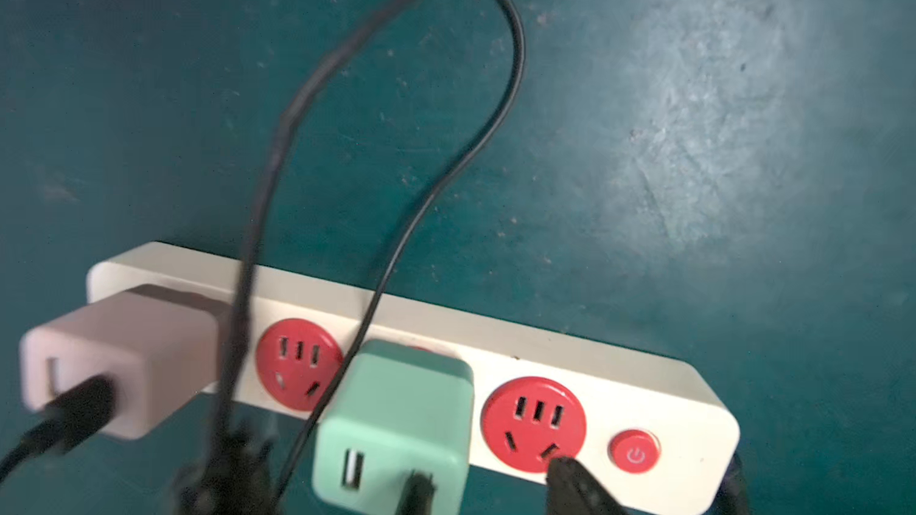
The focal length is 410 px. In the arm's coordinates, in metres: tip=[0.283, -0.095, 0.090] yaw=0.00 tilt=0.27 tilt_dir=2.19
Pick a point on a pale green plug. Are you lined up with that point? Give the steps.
Pale green plug: at (397, 419)
Where the gripper would land: (410, 479)
Gap right in the image ≈ -0.006 m
Gap up in the image ≈ 0.004 m
Image right, in the arm's axes = (cos(yaw), sin(yaw)) = (cos(0.00), sin(0.00)) = (1.000, 0.000)
Image up, in the arm's axes = (-sin(yaw), cos(yaw)) = (0.000, 1.000)
Move = gap right · image right + gap up · image up = -0.006 · (1.000, 0.000) + 0.004 · (0.000, 1.000) = (-0.006, 0.004) m
New position = tip + move = (0.283, -0.095) + (-0.006, 0.004) = (0.277, -0.091) m
Distance to move = √((-0.006)² + 0.004²) = 0.007 m
Lined up (within 0.02 m)? 0.007 < 0.02, so yes
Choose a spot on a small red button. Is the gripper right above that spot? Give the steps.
Small red button: at (632, 447)
Where the gripper would land: (410, 479)
Gap right in the image ≈ 0.068 m
Gap up in the image ≈ -0.025 m (as if seen from straight overhead; perspective puts the point's pixel above the landing spot)
Image right, in the arm's axes = (cos(yaw), sin(yaw)) = (cos(0.00), sin(0.00)) = (1.000, 0.000)
Image up, in the arm's axes = (-sin(yaw), cos(yaw)) = (0.000, 1.000)
Move = gap right · image right + gap up · image up = 0.068 · (1.000, 0.000) + (-0.025) · (0.000, 1.000) = (0.068, -0.025) m
New position = tip + move = (0.283, -0.095) + (0.068, -0.025) = (0.351, -0.120) m
Distance to move = √(0.068² + (-0.025)²) = 0.072 m
Lined up (within 0.02 m)? 0.072 ≥ 0.02, so no
